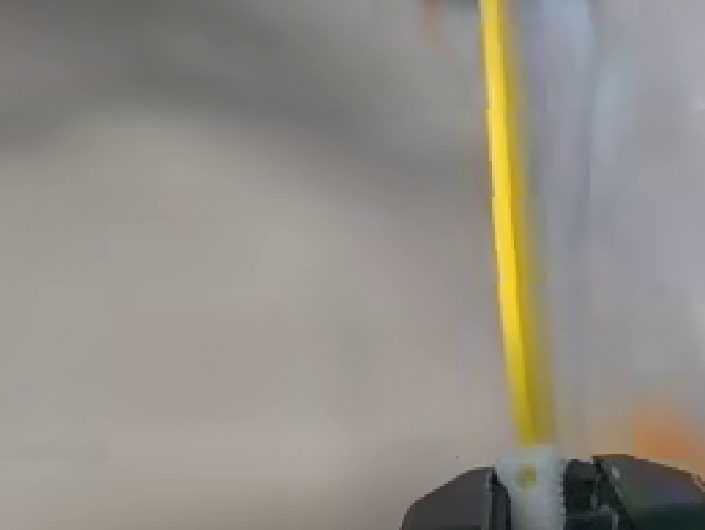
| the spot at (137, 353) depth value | 19.2 cm |
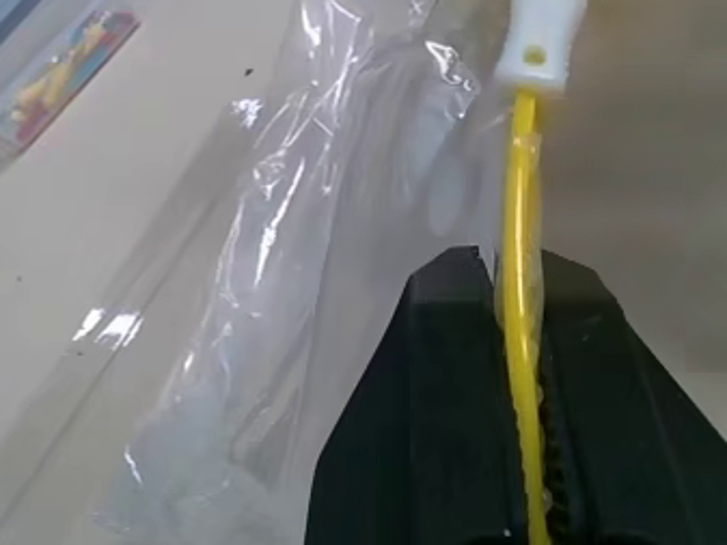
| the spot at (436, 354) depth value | 7.3 cm |
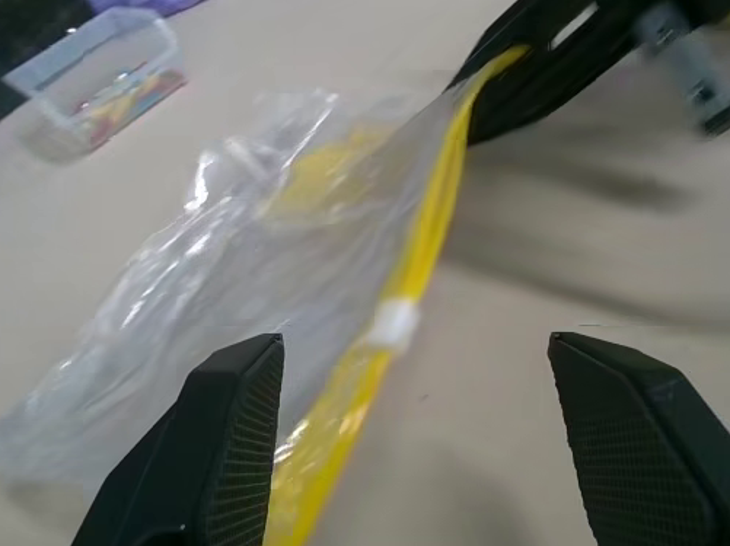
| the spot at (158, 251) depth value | 27.3 cm |
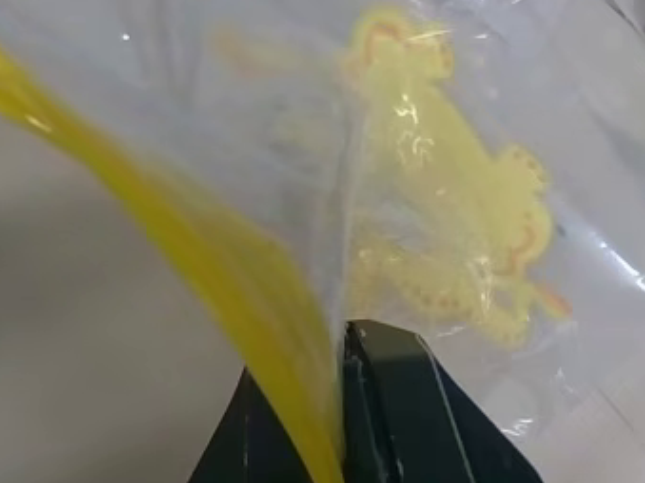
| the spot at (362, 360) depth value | 7.8 cm |
